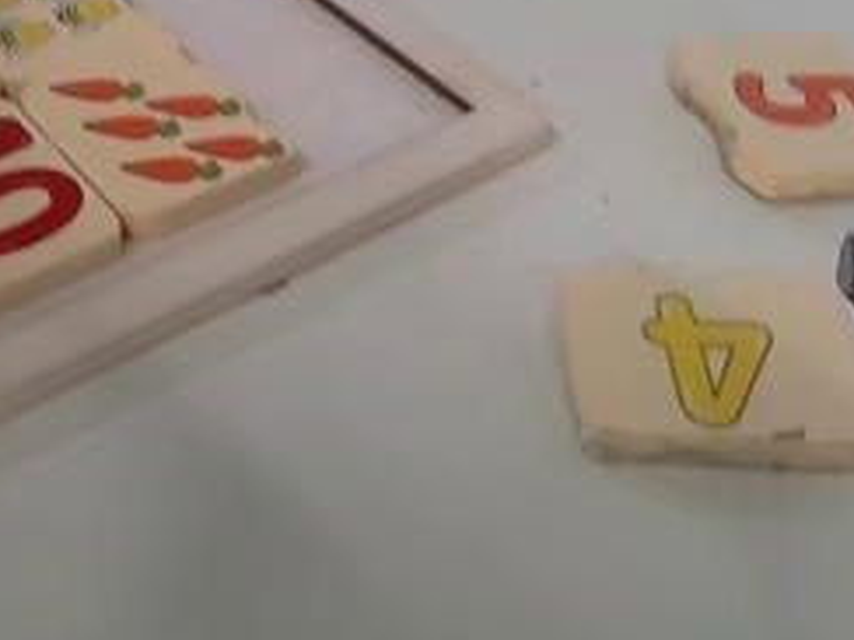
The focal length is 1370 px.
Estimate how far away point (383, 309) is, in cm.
17.7
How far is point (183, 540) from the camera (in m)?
0.150
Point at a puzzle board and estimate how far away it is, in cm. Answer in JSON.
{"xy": [379, 113], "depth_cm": 20.7}
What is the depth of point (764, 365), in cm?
16.7
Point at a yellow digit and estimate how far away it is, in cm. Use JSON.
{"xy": [715, 389], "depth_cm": 16.3}
